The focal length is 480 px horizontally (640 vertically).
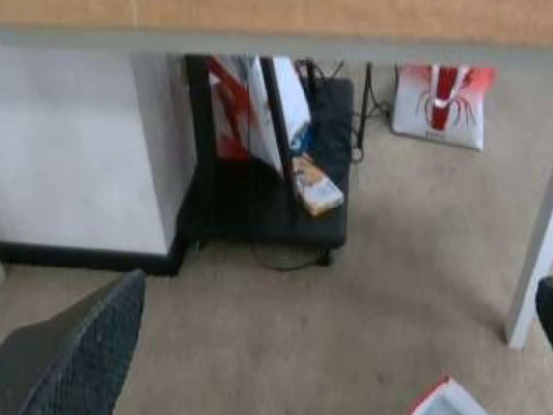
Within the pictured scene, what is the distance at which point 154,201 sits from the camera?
1.085 meters

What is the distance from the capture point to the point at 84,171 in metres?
1.073

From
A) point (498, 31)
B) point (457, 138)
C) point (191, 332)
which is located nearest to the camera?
point (498, 31)

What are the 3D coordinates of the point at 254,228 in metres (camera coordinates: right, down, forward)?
(-0.051, 0.041, 1.159)

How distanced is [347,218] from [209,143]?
0.404m

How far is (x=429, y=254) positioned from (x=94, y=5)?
3.677ft

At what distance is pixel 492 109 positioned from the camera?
5.507ft

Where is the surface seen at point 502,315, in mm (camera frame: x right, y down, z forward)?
(516, 184, 1050)

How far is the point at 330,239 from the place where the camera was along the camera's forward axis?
1131 mm

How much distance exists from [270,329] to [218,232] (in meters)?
0.233

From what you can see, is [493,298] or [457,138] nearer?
[493,298]

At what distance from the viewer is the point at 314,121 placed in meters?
1.459

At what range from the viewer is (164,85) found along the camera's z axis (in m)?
1.101

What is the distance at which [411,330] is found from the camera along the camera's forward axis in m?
1.031

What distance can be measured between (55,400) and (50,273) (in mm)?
1233

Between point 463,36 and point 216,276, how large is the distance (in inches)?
40.76

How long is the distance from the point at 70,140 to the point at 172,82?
246mm

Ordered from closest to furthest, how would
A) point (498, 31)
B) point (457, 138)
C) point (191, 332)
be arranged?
point (498, 31) < point (191, 332) < point (457, 138)

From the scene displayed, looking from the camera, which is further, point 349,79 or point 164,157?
point 349,79

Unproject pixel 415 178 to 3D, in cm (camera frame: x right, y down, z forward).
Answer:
(41.6, -6.3, 141.1)

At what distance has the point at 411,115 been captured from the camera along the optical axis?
1.531 metres

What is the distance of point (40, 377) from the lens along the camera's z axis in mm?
78

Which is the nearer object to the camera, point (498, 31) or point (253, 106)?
point (498, 31)
